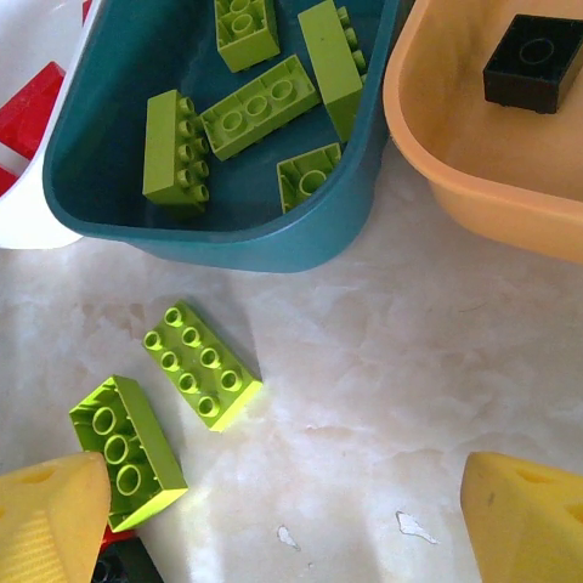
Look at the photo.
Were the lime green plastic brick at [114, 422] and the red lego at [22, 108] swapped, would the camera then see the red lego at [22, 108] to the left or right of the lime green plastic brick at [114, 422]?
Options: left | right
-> right
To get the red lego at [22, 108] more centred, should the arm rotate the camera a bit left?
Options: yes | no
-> yes
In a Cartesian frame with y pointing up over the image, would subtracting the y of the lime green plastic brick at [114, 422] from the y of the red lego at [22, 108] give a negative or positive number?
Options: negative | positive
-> positive
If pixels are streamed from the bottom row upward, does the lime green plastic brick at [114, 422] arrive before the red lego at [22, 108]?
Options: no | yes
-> yes
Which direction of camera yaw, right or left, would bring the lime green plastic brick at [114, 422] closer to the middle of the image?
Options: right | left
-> left
